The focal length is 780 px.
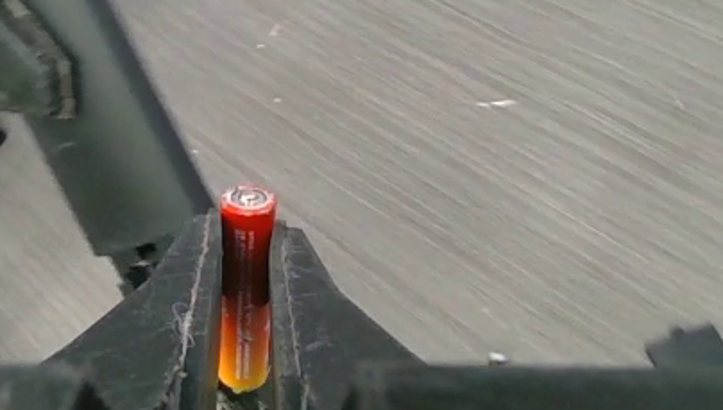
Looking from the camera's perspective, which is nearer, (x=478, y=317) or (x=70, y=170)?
(x=70, y=170)

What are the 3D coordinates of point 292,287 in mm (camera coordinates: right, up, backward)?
(-10, -11, -107)

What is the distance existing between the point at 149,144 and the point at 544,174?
38.1 centimetres

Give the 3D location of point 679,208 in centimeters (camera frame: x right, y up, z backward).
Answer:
(18.9, -0.1, -49.3)

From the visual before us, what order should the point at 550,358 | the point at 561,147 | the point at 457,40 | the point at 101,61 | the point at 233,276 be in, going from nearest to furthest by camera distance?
1. the point at 233,276
2. the point at 101,61
3. the point at 550,358
4. the point at 561,147
5. the point at 457,40

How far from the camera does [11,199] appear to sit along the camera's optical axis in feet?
1.937

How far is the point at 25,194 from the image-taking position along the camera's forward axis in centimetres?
58.9

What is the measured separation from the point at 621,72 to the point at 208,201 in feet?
1.384

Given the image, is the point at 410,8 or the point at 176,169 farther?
the point at 410,8

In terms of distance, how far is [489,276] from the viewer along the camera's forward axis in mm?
495

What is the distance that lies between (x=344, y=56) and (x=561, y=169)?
0.181m

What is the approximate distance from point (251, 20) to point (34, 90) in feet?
1.549

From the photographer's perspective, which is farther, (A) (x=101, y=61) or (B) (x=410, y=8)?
(B) (x=410, y=8)

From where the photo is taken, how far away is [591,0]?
0.568 metres

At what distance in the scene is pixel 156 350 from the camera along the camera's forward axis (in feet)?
0.274

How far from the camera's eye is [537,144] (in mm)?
528

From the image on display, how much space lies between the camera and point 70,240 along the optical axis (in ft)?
1.848

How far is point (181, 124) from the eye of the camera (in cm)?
58.9

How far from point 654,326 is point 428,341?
0.415 feet

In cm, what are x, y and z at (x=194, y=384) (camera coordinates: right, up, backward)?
(-1.7, -1.8, -7.9)

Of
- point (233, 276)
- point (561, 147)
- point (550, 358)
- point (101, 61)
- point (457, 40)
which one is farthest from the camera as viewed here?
point (457, 40)

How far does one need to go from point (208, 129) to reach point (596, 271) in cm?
29.0

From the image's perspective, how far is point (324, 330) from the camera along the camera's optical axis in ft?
0.303
